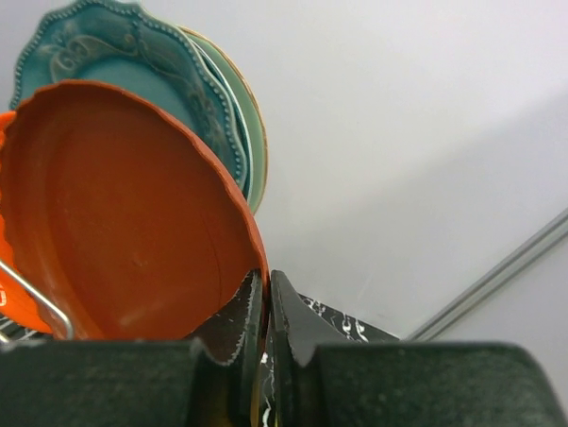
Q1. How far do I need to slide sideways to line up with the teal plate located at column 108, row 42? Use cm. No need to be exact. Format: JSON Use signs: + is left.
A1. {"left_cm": 11}

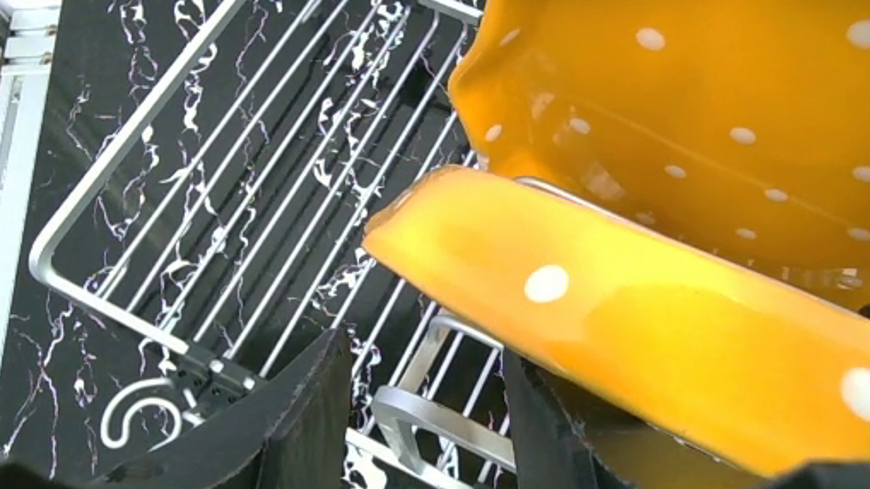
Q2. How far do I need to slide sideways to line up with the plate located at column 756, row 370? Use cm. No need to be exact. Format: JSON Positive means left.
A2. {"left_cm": -4}

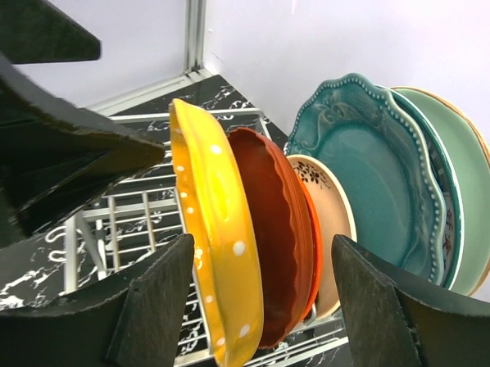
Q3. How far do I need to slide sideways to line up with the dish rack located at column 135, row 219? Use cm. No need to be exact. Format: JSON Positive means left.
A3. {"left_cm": 21}

